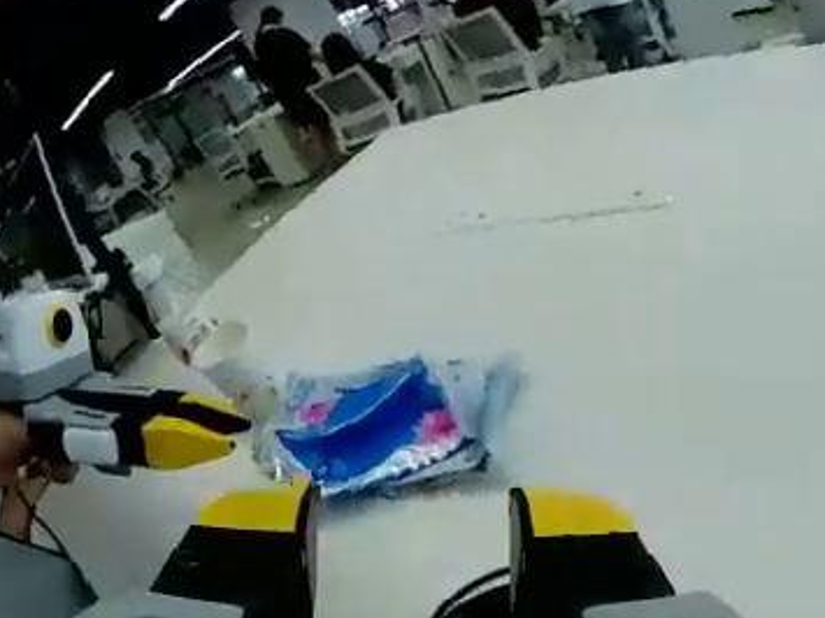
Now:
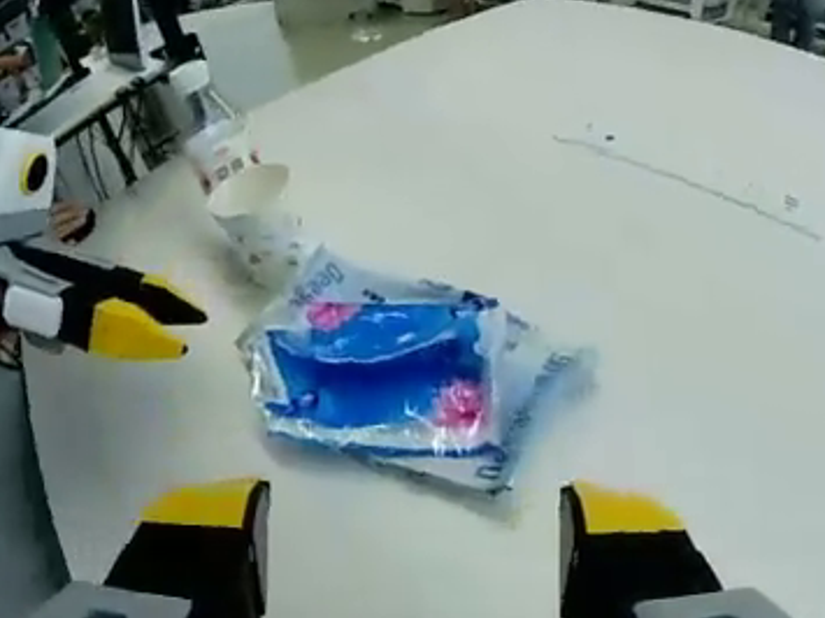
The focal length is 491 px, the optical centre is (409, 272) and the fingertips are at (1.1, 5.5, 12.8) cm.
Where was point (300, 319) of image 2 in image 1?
[297, 421]
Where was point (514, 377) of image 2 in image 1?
[467, 395]
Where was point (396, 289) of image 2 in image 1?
[358, 378]
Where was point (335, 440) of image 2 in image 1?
[354, 485]
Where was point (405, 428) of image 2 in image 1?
[401, 457]
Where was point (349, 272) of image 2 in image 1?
[319, 381]
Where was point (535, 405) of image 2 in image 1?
[490, 403]
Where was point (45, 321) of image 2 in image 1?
[103, 452]
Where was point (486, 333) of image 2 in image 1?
[435, 372]
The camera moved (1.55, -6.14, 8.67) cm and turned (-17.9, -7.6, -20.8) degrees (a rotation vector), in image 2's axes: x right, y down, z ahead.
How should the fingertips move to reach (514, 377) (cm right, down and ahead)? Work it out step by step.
Same point in image 1: (467, 395)
Lens distortion: small
Corrected for the turn = (467, 395) rotated by (17.9, 7.6, 20.8) degrees = (511, 267)
Shift in y = 267 - 377 = -110 px
Pixels from centre = 267 - 272 = -5 px
Depth = (focal length * move down - pixels from centre * move ahead) / shift = (491 * (-6.14) - (-5) * 8.67) / (-110) = (-3014.74 - (-43.35)) / (-110) = -2971.39 / (-110) = 27.0 cm
Right of the camera ≈ 6.0 cm
Down from the camera ≈ 6.0 cm
From the fingertips = (right, down, depth) - fingertips = (6.0, 6.0, 27.0) - (1.1, 5.5, 12.8) = (4.9, 0.5, 14.2) cm
Between the fingers? no
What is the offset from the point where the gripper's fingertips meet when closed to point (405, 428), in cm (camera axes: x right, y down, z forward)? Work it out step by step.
Same point in image 1: (401, 457)
Lens distortion: small
Corrected for the turn = (401, 457) rotated by (17.9, 7.6, 20.8) degrees = (429, 296)
Shift in y = 296 - 428 = -132 px
Pixels from centre = 296 - 272 = 24 px
Depth = (focal length * move down - pixels from centre * move ahead) / shift = (491 * (-6.14) - 24 * 8.67) / (-132) = (-3014.74 - 208.08) / (-132) = -3222.82 / (-132) = 24.4 cm
Right of the camera ≈ -0.2 cm
Down from the camera ≈ 8.0 cm
From the fingertips = (right, down, depth) - fingertips = (-0.2, 8.0, 24.4) - (1.1, 5.5, 12.8) = (-1.3, 2.5, 11.6) cm
Between the fingers? no
